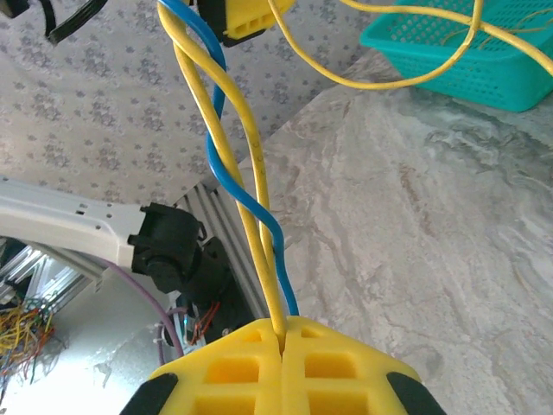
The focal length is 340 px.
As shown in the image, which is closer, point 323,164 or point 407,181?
point 407,181

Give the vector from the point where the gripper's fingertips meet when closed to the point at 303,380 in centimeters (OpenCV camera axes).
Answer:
(0.4, -0.4, -3.2)

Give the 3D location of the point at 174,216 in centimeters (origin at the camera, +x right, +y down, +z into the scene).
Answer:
(-12.7, 1.1, 41.5)

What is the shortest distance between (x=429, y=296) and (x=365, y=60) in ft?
1.671

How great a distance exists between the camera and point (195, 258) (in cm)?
43.3

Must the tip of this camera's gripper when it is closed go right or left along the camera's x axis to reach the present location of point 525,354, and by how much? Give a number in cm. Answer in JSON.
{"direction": "right", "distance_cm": 18.4}

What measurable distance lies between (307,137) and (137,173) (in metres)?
0.351

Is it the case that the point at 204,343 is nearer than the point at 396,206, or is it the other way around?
the point at 396,206

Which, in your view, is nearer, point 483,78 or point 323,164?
point 483,78

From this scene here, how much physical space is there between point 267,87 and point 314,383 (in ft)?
2.291

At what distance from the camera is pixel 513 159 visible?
13.83 inches

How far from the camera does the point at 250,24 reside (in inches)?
10.70

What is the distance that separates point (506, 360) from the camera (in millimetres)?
254

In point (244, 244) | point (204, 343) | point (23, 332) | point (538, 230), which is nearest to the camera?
point (538, 230)

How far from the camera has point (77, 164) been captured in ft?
2.081

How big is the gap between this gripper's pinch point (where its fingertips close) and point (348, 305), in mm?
282

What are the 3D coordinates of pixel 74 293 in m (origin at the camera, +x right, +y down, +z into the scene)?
(-0.450, 0.190, 0.742)

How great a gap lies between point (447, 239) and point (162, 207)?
326 millimetres

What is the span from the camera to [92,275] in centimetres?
71.8

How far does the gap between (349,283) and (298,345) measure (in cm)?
31.2

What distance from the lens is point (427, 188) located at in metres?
0.392

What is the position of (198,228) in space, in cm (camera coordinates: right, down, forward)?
(-10.1, 2.6, 43.1)

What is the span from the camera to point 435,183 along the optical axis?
38.9cm

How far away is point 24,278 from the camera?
3.296ft

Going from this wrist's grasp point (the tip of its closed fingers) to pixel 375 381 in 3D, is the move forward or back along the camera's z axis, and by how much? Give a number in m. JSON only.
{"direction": "back", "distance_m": 0.033}

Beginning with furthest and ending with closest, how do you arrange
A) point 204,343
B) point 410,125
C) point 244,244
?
point 244,244
point 410,125
point 204,343

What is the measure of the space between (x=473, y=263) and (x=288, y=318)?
0.935 ft
